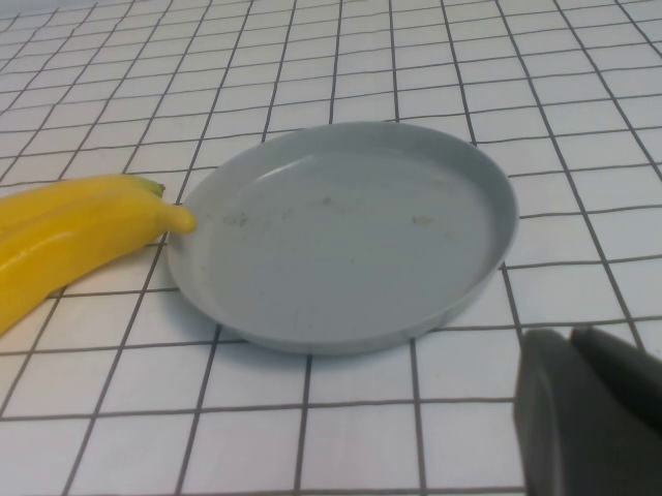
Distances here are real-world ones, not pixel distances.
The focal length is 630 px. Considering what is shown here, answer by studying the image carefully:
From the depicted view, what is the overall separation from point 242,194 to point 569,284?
20.1cm

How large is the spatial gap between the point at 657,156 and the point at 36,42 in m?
0.620

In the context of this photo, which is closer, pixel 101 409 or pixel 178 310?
pixel 101 409

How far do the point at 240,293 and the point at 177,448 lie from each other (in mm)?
90

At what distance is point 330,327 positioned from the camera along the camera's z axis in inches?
12.03

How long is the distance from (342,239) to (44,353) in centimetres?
16.8

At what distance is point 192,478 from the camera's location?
10.25 inches

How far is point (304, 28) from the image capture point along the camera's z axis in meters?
0.606

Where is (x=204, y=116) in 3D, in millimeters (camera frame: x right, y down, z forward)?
(-99, -116, 500)

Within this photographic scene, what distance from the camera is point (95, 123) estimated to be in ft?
1.696

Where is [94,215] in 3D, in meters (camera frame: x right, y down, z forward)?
(-0.128, -0.025, 0.344)

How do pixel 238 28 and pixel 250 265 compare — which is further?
pixel 238 28

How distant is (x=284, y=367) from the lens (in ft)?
0.970

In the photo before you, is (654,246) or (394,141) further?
(394,141)

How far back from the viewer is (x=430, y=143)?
1.282ft

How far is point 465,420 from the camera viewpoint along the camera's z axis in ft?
0.857

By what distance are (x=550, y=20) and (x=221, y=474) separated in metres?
0.464

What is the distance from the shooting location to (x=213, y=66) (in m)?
0.570

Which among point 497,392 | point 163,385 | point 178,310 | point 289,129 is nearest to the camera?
point 497,392

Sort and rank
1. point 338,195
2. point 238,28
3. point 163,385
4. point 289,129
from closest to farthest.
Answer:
1. point 163,385
2. point 338,195
3. point 289,129
4. point 238,28

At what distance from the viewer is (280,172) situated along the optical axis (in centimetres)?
41.1

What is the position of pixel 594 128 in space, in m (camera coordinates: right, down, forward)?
(0.170, -0.086, 0.407)

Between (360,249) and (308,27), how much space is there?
344 mm
